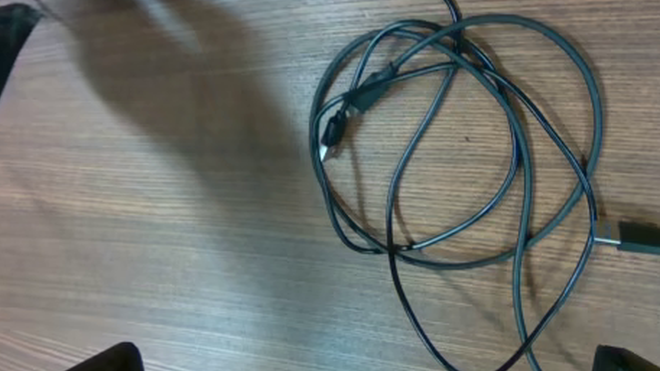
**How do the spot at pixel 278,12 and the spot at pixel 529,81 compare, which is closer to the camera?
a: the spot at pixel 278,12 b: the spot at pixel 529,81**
b

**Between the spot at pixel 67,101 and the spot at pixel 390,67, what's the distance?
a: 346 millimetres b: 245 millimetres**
b

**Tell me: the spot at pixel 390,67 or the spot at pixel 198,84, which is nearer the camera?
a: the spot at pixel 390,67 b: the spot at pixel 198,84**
a

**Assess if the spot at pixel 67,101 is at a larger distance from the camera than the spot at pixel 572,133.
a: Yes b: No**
a

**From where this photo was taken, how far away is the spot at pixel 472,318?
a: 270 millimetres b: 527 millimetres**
a

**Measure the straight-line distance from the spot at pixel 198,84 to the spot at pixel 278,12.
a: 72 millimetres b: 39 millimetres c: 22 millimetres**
a

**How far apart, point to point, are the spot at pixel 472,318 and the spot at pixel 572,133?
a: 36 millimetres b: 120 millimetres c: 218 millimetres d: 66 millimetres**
b

